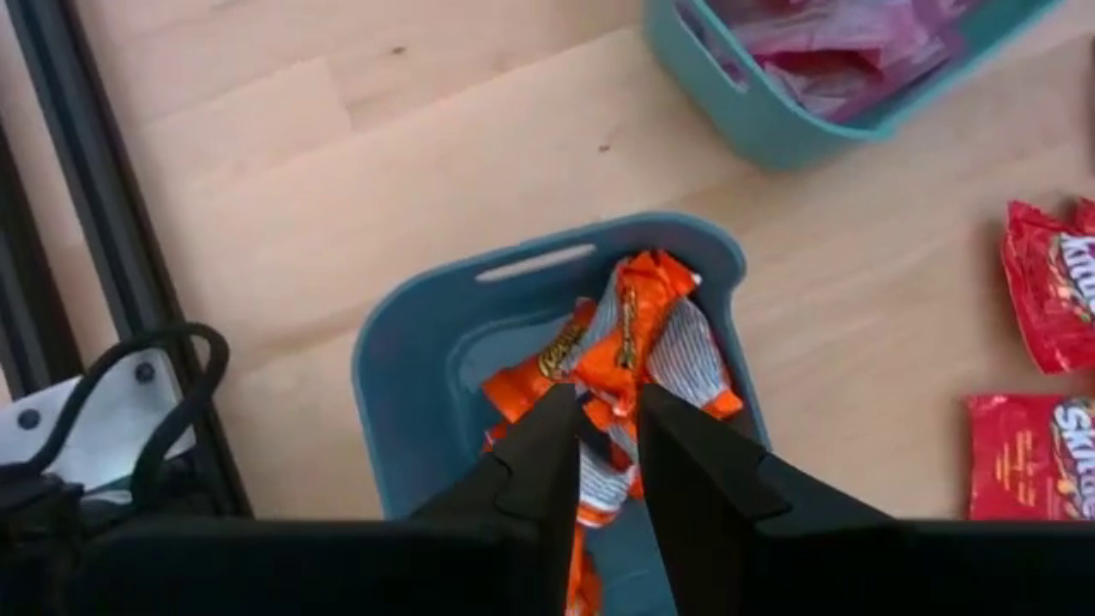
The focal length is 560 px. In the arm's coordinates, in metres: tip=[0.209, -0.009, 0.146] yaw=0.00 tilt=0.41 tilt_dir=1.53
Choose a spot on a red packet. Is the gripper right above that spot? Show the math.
Red packet: pixel (1047, 250)
Where the gripper would land: (573, 377)
Error right in the image ≈ 0.225 m
Error up in the image ≈ 0.056 m
Image right, in the arm's axes = (cos(yaw), sin(yaw)) = (cos(0.00), sin(0.00)) = (1.000, 0.000)
Image up, in the arm's axes = (-sin(yaw), cos(yaw)) = (0.000, 1.000)
Move = error right × image right + error up × image up = 0.225 × (1.000, 0.000) + 0.056 × (0.000, 1.000) = (0.225, 0.056) m
Target = tip + move = (0.209, -0.009) + (0.225, 0.056) = (0.434, 0.047) m
Distance to move = √(0.225² + 0.056²) = 0.232 m
Lined up (within 0.02 m)? 0.232 ≥ 0.02, so no
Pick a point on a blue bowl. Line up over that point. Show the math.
Blue bowl: pixel (473, 315)
Where the gripper would land: (573, 377)
Error right in the image ≈ -0.044 m
Error up in the image ≈ 0.026 m
Image right, in the arm's axes = (cos(yaw), sin(yaw)) = (cos(0.00), sin(0.00)) = (1.000, 0.000)
Image up, in the arm's axes = (-sin(yaw), cos(yaw)) = (0.000, 1.000)
Move = error right × image right + error up × image up = -0.044 × (1.000, 0.000) + 0.026 × (0.000, 1.000) = (-0.044, 0.026) m
Target = tip + move = (0.209, -0.009) + (-0.044, 0.026) = (0.165, 0.017) m
Distance to move = √((-0.044)² + 0.026²) = 0.051 m
Lined up before the move (within 0.02 m)? 0.051 ≥ 0.02, so no
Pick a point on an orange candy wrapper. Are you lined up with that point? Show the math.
Orange candy wrapper: pixel (656, 281)
Where the gripper would land: (573, 377)
Error right in the image ≈ 0.034 m
Error up in the image ≈ 0.038 m
Image right, in the arm's axes = (cos(yaw), sin(yaw)) = (cos(0.00), sin(0.00)) = (1.000, 0.000)
Image up, in the arm's axes = (-sin(yaw), cos(yaw)) = (0.000, 1.000)
Move = error right × image right + error up × image up = 0.034 × (1.000, 0.000) + 0.038 × (0.000, 1.000) = (0.034, 0.038) m
Target = tip + move = (0.209, -0.009) + (0.034, 0.038) = (0.243, 0.029) m
Distance to move = √(0.034² + 0.038²) = 0.051 m
Lined up (within 0.02 m)? 0.051 ≥ 0.02, so no
